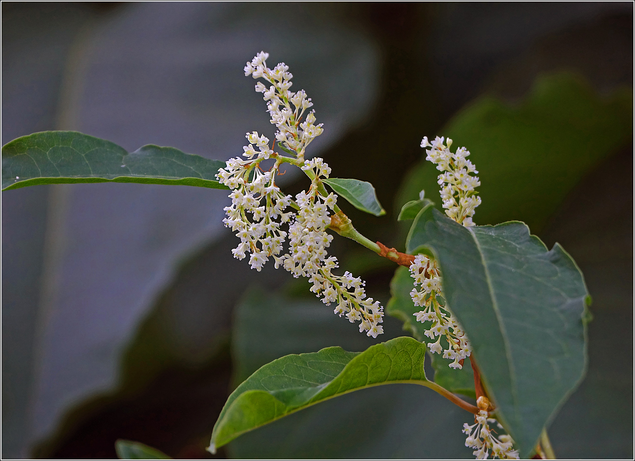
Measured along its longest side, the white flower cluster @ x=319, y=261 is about 4.9 cm.
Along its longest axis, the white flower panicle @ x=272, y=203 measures 8.4 cm.
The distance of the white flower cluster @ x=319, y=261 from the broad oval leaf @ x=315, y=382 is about 3.8 cm.
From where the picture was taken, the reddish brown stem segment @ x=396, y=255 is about 21.4 cm away.
